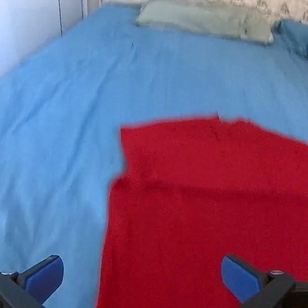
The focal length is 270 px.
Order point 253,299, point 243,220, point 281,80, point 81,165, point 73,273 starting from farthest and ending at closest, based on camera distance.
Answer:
point 281,80, point 81,165, point 243,220, point 73,273, point 253,299

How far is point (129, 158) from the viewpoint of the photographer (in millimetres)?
465

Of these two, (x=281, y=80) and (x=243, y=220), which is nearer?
(x=243, y=220)

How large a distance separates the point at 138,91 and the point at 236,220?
42.2cm

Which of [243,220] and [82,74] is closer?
[243,220]

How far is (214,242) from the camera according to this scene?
349mm

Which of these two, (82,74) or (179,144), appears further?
(82,74)

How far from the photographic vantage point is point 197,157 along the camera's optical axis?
0.479 m

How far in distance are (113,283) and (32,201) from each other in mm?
189

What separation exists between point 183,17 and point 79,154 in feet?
3.221

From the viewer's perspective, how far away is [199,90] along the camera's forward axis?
0.697 m

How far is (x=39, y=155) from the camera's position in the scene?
0.465 metres

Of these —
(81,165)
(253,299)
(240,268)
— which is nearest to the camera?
(253,299)

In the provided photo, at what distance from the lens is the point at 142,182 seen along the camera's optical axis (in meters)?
0.420

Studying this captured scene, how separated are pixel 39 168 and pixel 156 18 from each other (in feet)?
3.363

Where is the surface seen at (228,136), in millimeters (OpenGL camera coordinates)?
(155, 40, -536)

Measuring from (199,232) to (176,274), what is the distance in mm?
75

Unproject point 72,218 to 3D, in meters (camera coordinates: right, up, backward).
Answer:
(-0.121, -0.093, -0.365)

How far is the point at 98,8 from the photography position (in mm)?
1409

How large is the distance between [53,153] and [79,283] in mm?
264

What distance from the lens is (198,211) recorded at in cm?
38.9

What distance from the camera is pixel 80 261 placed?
314 millimetres

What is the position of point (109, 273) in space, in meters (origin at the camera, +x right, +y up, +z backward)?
(-0.058, -0.151, -0.305)
